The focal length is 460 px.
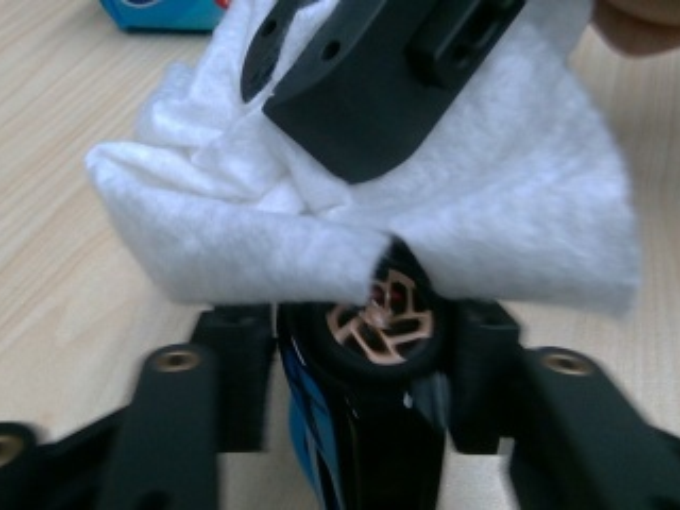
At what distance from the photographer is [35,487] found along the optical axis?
0.167ft

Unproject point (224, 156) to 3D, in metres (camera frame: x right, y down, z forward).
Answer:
(-0.019, -0.016, 0.073)

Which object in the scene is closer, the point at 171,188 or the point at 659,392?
the point at 171,188

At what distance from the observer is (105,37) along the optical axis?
239 millimetres

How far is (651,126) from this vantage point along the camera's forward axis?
7.70 inches

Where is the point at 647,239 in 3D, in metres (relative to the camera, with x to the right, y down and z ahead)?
(0.103, -0.005, 0.164)

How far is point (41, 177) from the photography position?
0.593 ft

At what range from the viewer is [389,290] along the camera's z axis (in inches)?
2.92

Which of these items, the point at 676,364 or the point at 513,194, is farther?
the point at 676,364

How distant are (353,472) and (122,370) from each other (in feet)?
0.298

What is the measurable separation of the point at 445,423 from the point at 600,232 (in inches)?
1.47

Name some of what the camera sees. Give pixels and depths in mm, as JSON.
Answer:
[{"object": "wipe", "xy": [491, 213], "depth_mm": 68}]

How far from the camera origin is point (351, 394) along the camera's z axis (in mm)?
71

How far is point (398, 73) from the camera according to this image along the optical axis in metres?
0.063

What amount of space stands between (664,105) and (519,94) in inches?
6.87

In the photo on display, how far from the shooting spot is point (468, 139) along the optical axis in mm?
73

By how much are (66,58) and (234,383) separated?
9.24 inches
